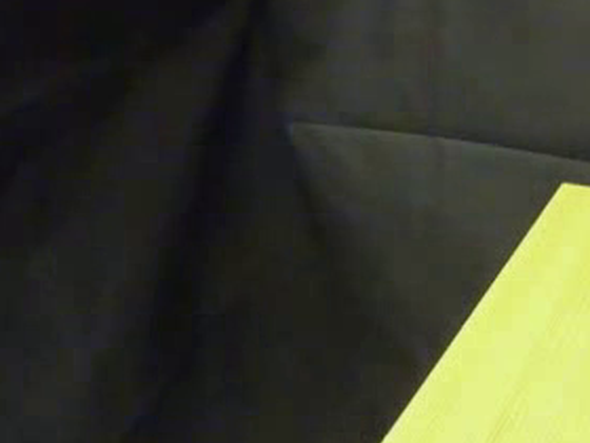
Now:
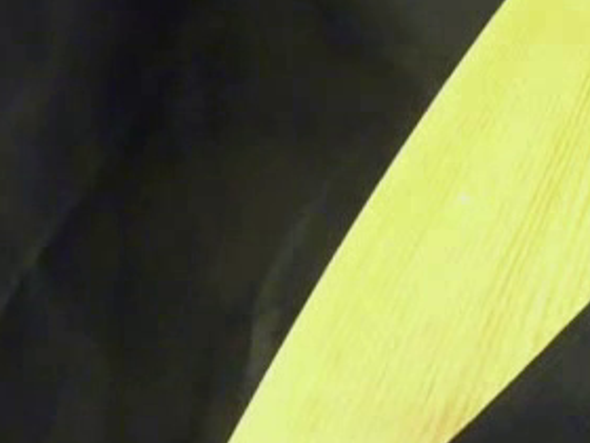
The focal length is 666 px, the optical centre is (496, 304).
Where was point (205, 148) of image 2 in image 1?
[223, 398]
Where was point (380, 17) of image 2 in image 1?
[380, 291]
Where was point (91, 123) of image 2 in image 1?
[134, 378]
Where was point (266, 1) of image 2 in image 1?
[283, 267]
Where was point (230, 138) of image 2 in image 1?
[245, 388]
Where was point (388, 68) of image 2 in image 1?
[385, 330]
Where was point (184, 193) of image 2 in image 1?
[203, 435]
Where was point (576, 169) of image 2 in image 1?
out of view
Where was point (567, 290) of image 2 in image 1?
out of view
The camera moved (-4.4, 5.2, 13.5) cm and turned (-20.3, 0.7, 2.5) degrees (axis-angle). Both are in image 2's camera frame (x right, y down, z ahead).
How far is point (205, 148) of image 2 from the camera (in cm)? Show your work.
Match in image 1: (223, 398)
Lens distortion: too large to triangulate
Depth ≈ 60.2 cm
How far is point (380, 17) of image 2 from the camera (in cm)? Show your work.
Match in image 1: (380, 291)
Lens distortion: too large to triangulate
Depth ≈ 74.5 cm
